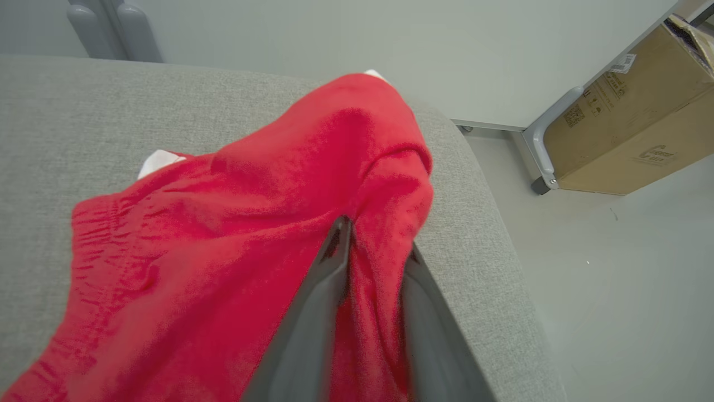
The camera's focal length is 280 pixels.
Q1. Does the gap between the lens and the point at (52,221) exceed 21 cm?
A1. No.

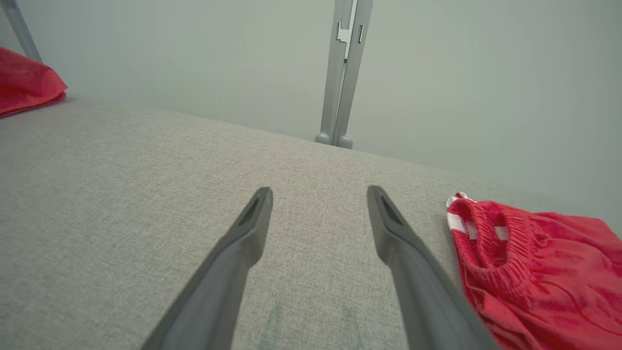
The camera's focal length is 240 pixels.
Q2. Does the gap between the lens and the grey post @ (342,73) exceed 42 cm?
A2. Yes.

